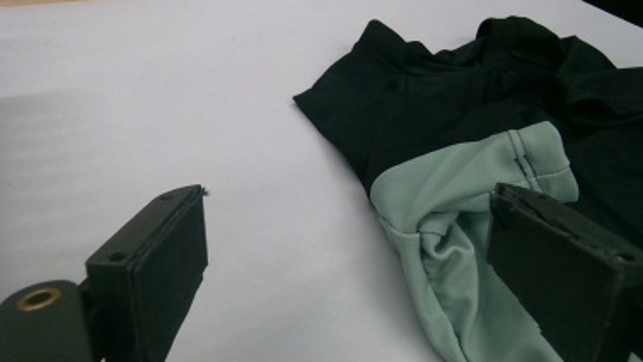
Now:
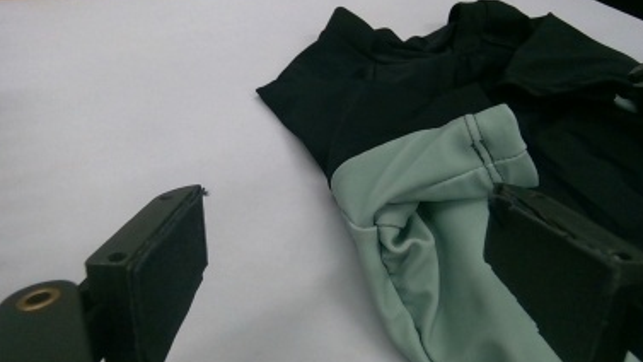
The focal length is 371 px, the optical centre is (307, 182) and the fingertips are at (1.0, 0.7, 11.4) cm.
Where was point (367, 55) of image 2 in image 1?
[399, 67]
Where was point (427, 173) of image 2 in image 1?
[471, 184]
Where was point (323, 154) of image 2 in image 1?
[362, 162]
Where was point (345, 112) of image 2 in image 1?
[382, 122]
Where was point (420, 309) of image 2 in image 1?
[459, 315]
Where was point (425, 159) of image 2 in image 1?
[469, 171]
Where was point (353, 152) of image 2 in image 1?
[394, 162]
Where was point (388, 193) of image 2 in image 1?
[432, 202]
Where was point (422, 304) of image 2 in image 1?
[461, 310]
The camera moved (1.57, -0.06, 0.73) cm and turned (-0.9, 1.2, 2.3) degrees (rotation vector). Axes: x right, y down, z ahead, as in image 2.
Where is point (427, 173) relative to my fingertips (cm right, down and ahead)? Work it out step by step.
Same point in image 1: (471, 184)
Lens distortion: small
With the camera's turn undone = (471, 184) rotated by (0.9, -1.2, -2.3) degrees = (462, 172)
Parallax in x = 462 - 427 = 35 px
Pixels from centre = 462 - 307 = 155 px
Depth = (focal length * move right - pixels from centre * move ahead) / parallax = (371 * 1.57 - 155 * 0.73) / 35 = (582.47 - 113.15) / 35 = 469.32 / 35 = 13.4 cm
Right of the camera = (x - centre x) * depth / focal length = (427 - 307) * 13.4 / 371 = 4.3 cm
Down from the camera = (y - centre y) * depth / focal length = (173 - 182) * 13.4 / 371 = -0.3 cm
Offset = (right, down, depth) - fingertips = (4.3, -0.3, 13.4) - (1.0, 0.7, 11.4) = (3.3, -1.0, 2.0) cm
Between the fingers? no
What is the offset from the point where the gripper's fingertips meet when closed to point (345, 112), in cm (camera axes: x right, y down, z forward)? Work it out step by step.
Same point in image 1: (382, 122)
Lens distortion: small
With the camera's turn undone = (382, 122) rotated by (0.9, -1.2, -2.3) degrees = (372, 113)
Parallax in x = 372 - 345 = 27 px
Pixels from centre = 372 - 307 = 65 px
Depth = (focal length * move right - pixels from centre * move ahead) / parallax = (371 * 1.57 - 65 * 0.73) / 27 = (582.47 - 47.45) / 27 = 535.02 / 27 = 19.8 cm
Right of the camera = (x - centre x) * depth / focal length = (345 - 307) * 19.8 / 371 = 2.0 cm
Down from the camera = (y - centre y) * depth / focal length = (112 - 182) * 19.8 / 371 = -3.7 cm
Offset = (right, down, depth) - fingertips = (2.0, -3.7, 19.8) - (1.0, 0.7, 11.4) = (1.0, -4.4, 8.4) cm
Between the fingers? no
